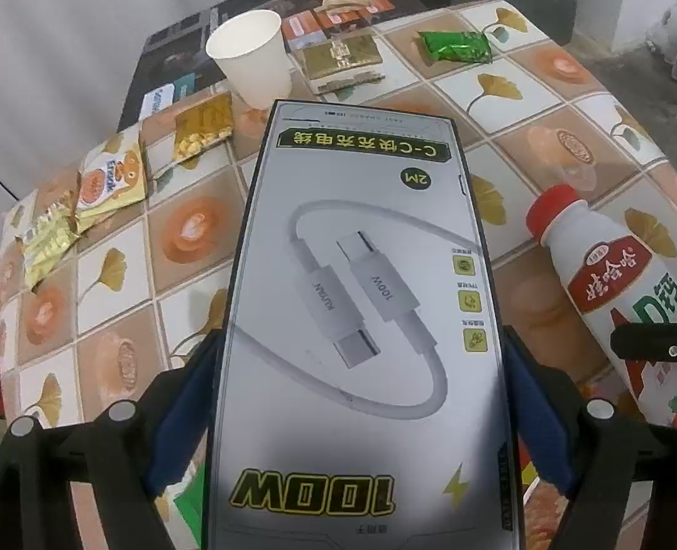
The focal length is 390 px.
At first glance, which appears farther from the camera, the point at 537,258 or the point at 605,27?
the point at 605,27

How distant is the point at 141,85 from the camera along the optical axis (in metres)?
0.568

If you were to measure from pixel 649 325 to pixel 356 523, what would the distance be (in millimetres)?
155

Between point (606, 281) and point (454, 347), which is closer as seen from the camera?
point (454, 347)

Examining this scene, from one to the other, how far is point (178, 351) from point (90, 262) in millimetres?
156

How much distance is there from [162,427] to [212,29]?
0.769m

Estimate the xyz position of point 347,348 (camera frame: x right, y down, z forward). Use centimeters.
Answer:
(0.2, 2.0, 10.1)

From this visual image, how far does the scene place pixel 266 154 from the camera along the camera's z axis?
5.26 inches

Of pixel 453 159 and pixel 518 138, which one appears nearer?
pixel 453 159

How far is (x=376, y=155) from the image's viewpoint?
13.7 cm

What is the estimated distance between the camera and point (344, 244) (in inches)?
4.62

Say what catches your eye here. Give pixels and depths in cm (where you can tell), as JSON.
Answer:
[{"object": "flat cable box", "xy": [360, 336]}, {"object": "table", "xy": [599, 110], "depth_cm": 27.3}]

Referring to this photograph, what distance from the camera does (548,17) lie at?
0.857 m

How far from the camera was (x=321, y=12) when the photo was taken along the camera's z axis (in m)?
0.545

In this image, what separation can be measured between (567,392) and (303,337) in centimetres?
6.9

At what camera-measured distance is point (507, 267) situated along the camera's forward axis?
235 mm

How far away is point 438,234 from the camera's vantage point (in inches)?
4.78

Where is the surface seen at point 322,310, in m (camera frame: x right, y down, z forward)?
(-0.004, 0.010, 0.106)
